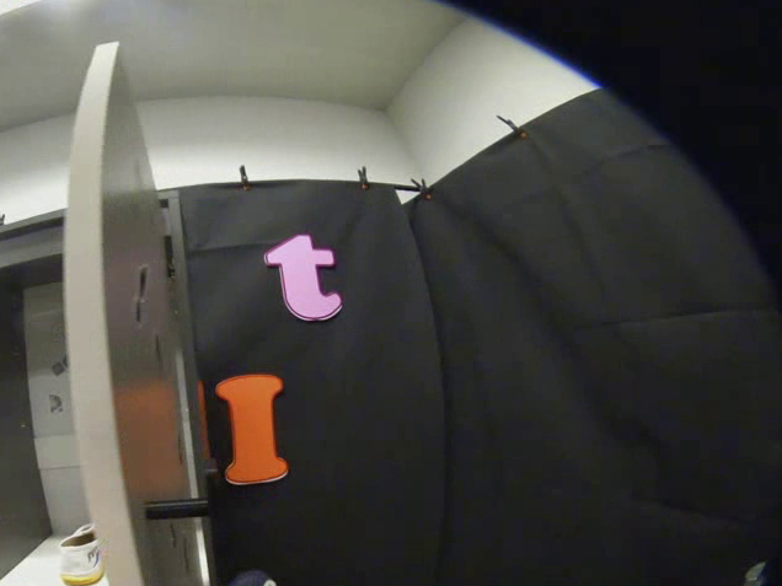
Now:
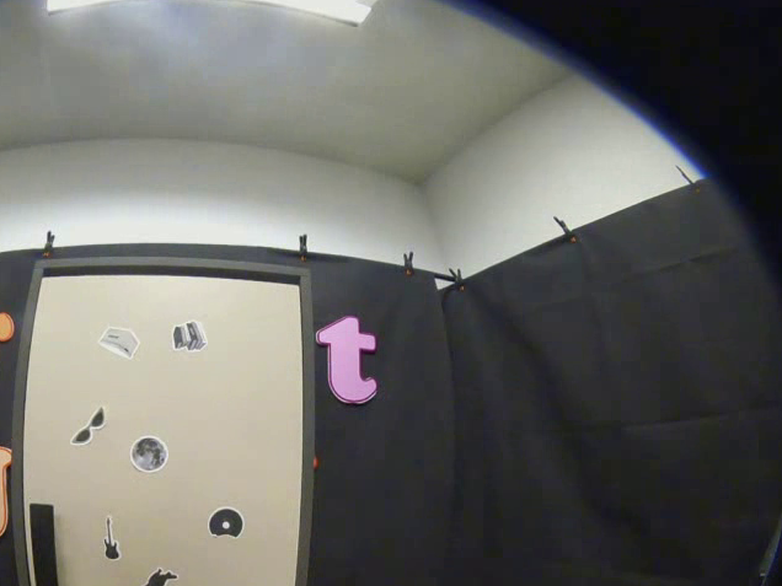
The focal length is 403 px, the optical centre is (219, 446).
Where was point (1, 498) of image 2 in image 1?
out of view
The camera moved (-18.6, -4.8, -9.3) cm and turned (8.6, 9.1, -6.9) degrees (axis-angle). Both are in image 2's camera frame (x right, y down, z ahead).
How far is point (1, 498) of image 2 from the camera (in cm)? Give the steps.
Same point in image 1: out of view, so can't triangulate
Estimated depth ≈ 86.7 cm
